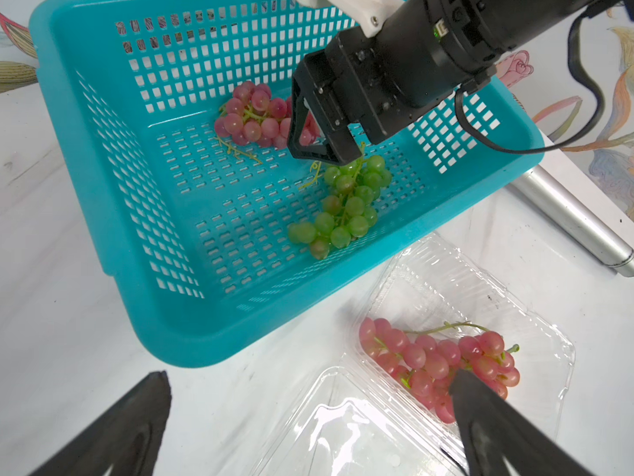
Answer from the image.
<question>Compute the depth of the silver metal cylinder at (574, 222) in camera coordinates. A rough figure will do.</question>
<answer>roughly 14 in</answer>
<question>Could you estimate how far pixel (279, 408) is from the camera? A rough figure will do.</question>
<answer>roughly 9 in</answer>
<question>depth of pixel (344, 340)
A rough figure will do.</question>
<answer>roughly 10 in</answer>
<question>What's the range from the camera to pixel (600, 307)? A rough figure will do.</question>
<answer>roughly 14 in</answer>
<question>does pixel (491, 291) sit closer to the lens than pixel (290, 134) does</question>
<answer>no</answer>
